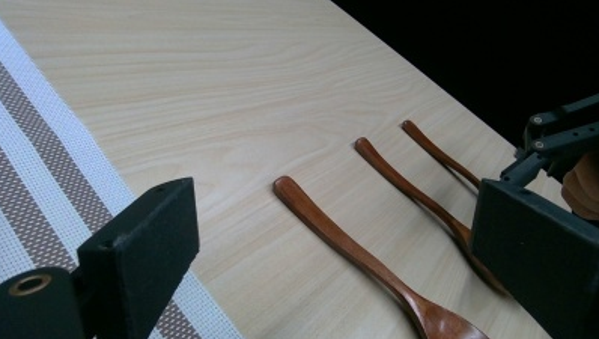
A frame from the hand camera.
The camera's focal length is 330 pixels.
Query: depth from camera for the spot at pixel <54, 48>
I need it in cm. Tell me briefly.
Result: The spot at pixel <54, 48> lies at roughly 22.0 cm from the camera.
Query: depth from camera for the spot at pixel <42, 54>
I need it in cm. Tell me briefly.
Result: The spot at pixel <42, 54> lies at roughly 21.2 cm from the camera.
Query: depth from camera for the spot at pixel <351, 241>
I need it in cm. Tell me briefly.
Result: The spot at pixel <351, 241> lies at roughly 20.3 cm from the camera.
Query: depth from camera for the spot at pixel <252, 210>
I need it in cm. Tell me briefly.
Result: The spot at pixel <252, 210> lies at roughly 19.6 cm from the camera.
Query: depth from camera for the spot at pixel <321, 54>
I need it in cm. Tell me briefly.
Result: The spot at pixel <321, 54> lies at roughly 40.4 cm from the camera.
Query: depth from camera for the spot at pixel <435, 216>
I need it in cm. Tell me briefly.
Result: The spot at pixel <435, 216> lies at roughly 27.1 cm from the camera.
